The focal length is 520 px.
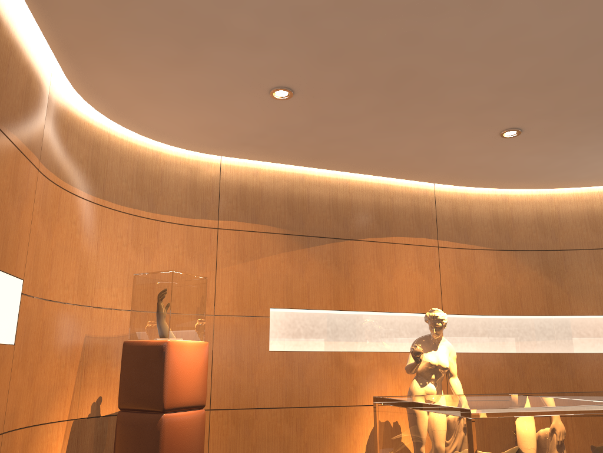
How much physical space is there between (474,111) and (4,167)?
3394mm

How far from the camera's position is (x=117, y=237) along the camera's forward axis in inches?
175

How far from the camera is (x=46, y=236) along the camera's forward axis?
12.0 feet

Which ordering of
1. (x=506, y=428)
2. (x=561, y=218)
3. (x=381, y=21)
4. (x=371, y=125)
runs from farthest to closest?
1. (x=561, y=218)
2. (x=371, y=125)
3. (x=381, y=21)
4. (x=506, y=428)

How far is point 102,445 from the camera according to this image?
4.05m

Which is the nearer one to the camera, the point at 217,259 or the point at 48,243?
the point at 48,243

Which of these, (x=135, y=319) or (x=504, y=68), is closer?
(x=504, y=68)

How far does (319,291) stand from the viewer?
17.3ft

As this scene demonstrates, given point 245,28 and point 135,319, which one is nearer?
point 245,28

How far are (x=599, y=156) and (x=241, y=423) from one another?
4.28m

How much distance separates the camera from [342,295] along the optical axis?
5.34 m

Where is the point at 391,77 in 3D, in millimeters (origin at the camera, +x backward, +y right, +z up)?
(-3723, 644, 1060)

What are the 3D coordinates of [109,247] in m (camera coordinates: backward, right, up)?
(-4.36, -1.60, -0.17)

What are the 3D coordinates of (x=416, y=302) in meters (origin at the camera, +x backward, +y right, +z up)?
(-5.61, 1.24, -0.81)

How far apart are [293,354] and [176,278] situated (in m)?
1.67

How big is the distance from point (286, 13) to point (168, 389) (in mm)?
2559

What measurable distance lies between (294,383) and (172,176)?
2.28 m

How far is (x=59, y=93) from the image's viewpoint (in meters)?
3.87

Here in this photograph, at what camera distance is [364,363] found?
5.24 meters

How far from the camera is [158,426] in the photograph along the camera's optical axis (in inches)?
139

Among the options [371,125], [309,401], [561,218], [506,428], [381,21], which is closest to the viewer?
[506,428]

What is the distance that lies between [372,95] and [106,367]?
9.81ft

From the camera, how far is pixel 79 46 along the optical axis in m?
3.37
